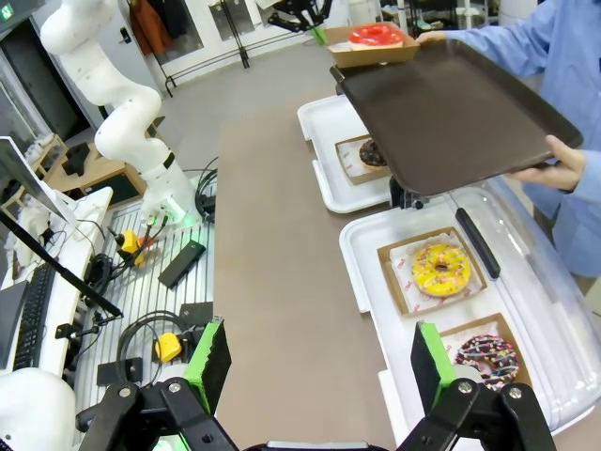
1. Looking at this photo, what's the depth of the spot at pixel <278, 30>, in centimeters? Just the number.
372
2. How far from the camera would you say the spot at pixel <345, 365> is, in centimeters? Just the number.
48
3. Say the depth of the spot at pixel <168, 262>. Answer in centimeters. Just the number.
92
